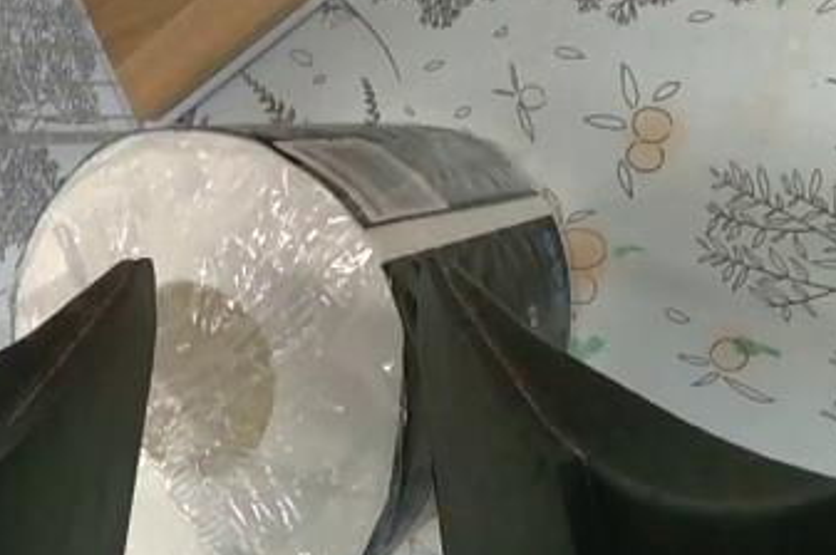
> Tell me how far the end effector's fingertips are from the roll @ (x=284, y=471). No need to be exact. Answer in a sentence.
The roll @ (x=284, y=471) lies roughly 2 in from the fingertips.
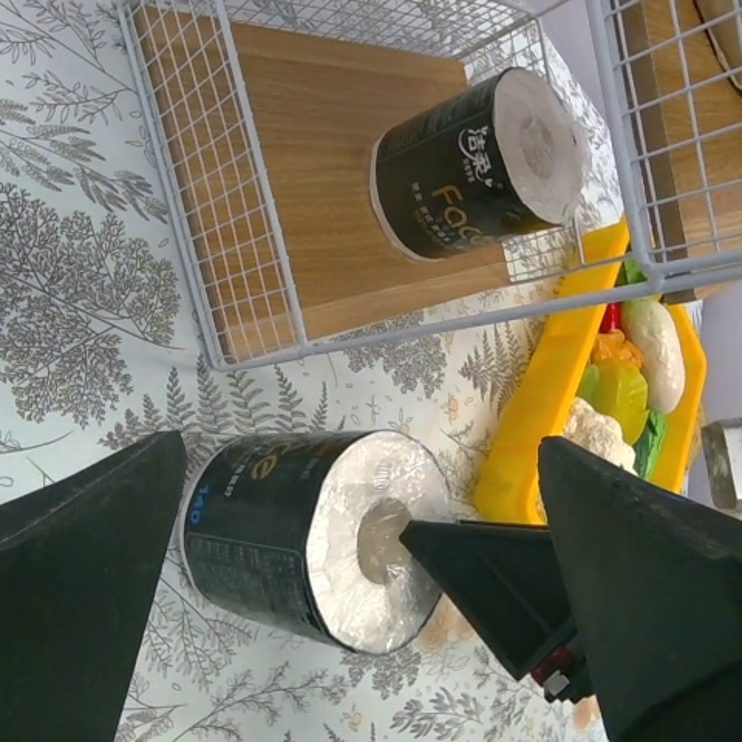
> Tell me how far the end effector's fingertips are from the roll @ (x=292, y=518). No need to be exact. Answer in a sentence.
The roll @ (x=292, y=518) lies roughly 5 in from the fingertips.
